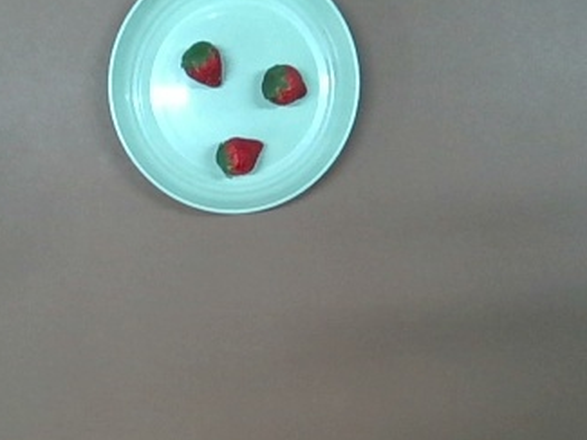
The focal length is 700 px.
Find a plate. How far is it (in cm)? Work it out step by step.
Location: (244, 2)
Edges: (109, 82), (358, 82)
Span in the image = 358 - 109 = 249 px
True span ≈ 19.8 cm
Depth = focal length · true span / span in the image = 700 · 19.8 / 249 = 55.7 cm
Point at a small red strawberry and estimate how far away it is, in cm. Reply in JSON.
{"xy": [237, 155], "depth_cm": 56.0}
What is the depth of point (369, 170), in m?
0.587
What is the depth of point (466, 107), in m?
0.573
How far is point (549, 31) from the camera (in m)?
0.557
